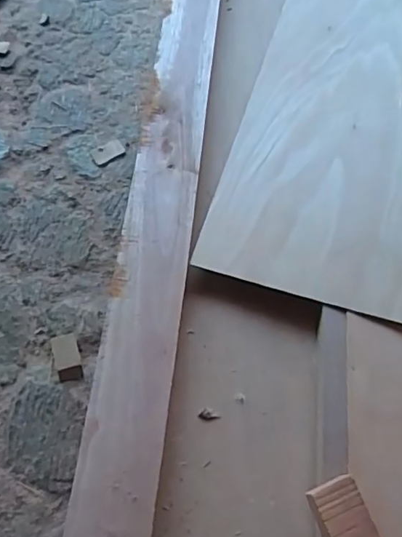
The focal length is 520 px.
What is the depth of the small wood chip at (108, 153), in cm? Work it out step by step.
Endpoints: (93, 161), (123, 143)
Actual size ≈ 5.2 cm
Size in the image = √((123 − 93)² + (161 − 143)²) = 35 px
Distance = focal length × actual size / size in the image = 520 × 5.2 / 35 = 77.3 cm
